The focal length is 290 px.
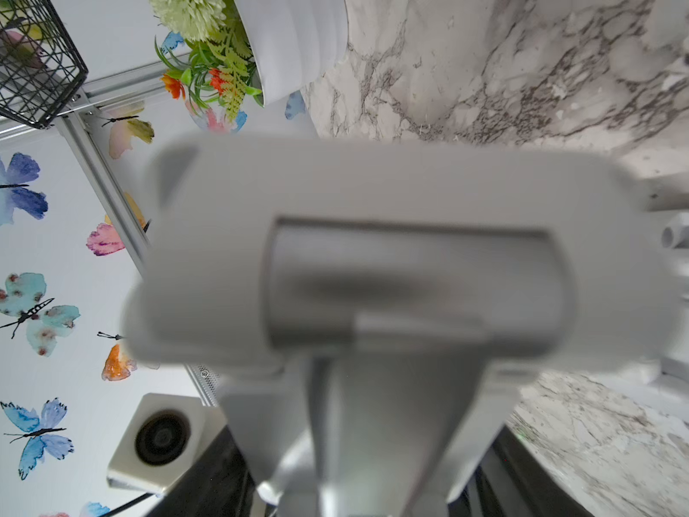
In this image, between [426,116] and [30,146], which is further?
[30,146]

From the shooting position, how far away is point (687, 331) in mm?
139

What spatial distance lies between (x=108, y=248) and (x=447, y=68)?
63.7cm

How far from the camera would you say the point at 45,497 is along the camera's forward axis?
563 millimetres

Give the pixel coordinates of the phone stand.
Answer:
[387,268]

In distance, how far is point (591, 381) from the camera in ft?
0.756

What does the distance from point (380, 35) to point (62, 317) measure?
27.07 inches

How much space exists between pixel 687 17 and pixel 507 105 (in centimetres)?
9.0

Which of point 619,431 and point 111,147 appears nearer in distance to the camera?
point 619,431

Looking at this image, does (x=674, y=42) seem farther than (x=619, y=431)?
No

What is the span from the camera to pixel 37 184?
522mm

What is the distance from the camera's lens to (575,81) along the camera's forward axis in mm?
154

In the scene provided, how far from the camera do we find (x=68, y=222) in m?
0.543

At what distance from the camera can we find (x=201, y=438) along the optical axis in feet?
0.438

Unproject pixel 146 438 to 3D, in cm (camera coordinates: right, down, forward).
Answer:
(-8.3, 7.0, 12.5)

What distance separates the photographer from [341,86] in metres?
0.406

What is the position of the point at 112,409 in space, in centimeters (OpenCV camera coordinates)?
(-45.1, 27.6, 58.7)

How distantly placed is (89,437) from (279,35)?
735mm
